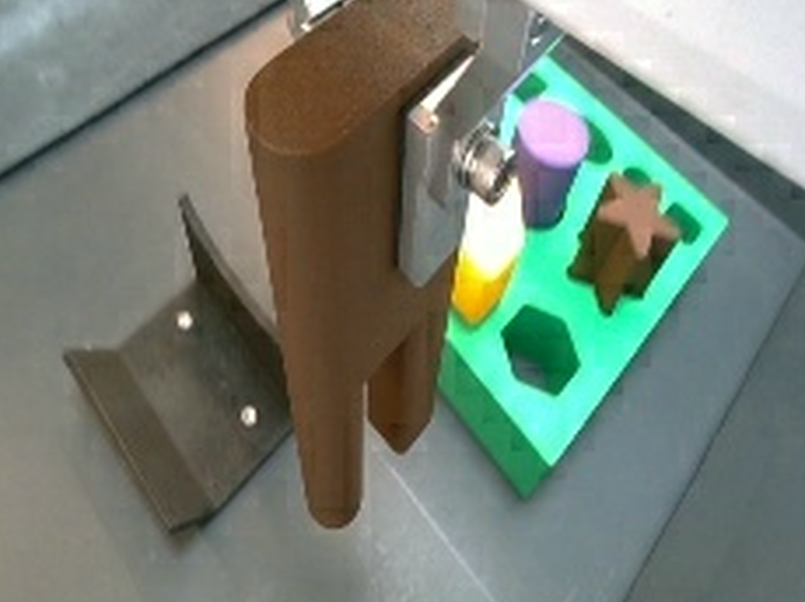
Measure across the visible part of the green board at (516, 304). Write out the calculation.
Physical span ~ 23.4 cm
Edges: (450, 397), (639, 137)
Span in pixels = sqrt((639 - 450)**2 + (397 - 137)**2) = 321 px
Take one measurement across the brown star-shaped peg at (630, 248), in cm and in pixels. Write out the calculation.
Physical span ~ 5.4 cm
Edges: (585, 226), (661, 264)
Span in pixels = sqrt((661 - 585)**2 + (264 - 226)**2) = 85 px
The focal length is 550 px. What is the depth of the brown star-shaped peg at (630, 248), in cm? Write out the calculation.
Depth = focal length * physical span / span in pixels = 550 * 5.4 / 85 = 34.9 cm
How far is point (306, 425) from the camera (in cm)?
17.0
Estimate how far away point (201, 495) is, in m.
0.347
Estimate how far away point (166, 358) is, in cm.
38.7
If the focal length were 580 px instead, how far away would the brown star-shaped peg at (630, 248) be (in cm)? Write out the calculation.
Depth = focal length * physical span / span in pixels = 580 * 5.4 / 85 = 36.8 cm
